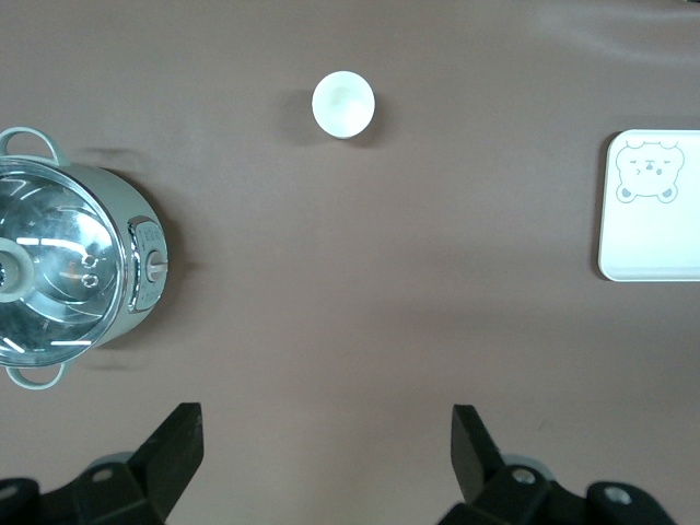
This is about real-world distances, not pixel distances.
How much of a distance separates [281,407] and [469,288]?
340 millimetres

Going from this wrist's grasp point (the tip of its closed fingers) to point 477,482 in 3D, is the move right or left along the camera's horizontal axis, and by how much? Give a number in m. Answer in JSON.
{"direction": "right", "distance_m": 0.045}

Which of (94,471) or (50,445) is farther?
(50,445)

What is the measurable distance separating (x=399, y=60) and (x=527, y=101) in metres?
0.19

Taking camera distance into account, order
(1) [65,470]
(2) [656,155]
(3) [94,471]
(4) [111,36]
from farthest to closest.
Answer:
(1) [65,470] > (2) [656,155] > (4) [111,36] > (3) [94,471]

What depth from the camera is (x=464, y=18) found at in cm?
58.5

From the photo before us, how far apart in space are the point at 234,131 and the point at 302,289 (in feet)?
0.80

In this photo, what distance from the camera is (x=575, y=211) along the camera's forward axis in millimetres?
626

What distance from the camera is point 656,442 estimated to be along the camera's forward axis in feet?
2.24

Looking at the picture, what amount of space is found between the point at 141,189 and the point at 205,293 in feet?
0.57

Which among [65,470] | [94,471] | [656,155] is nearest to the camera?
[94,471]

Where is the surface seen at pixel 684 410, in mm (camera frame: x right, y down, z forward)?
(531, 231, 676)

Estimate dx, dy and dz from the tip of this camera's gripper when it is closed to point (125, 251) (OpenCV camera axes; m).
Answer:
(-0.256, -0.081, 0.328)

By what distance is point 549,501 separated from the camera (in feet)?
0.32

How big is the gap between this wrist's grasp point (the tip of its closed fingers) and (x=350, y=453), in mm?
553

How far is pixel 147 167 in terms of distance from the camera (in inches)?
23.57

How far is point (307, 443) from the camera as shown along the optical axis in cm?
66.2

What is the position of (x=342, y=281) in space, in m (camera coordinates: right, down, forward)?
(-0.016, 0.021, 0.629)

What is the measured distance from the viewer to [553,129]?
610 mm

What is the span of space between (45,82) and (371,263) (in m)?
0.52

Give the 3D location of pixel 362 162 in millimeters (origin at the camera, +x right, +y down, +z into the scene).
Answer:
(13, -150, 607)

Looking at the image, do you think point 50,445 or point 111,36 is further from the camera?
point 50,445

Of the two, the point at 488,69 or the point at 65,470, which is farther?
the point at 65,470

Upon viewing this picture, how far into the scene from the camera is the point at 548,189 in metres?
0.62

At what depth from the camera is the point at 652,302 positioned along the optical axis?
0.65 meters

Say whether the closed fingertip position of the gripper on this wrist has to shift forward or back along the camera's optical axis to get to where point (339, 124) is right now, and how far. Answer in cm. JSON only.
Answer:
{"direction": "forward", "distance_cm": 37.0}

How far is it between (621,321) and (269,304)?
54.2cm
